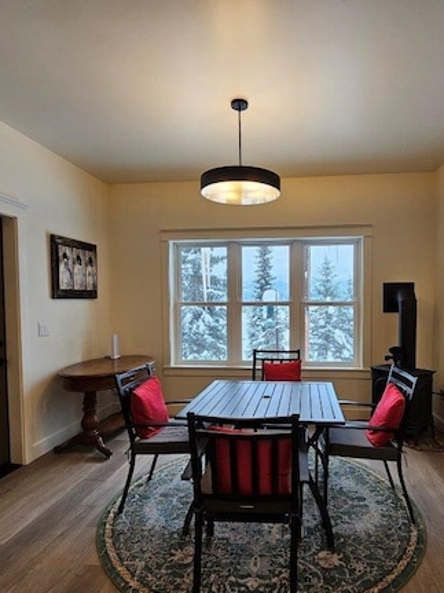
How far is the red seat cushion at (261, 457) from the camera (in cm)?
163.1
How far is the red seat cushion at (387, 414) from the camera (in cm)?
223.3
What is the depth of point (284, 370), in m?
3.379
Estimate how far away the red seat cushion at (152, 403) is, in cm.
241.4
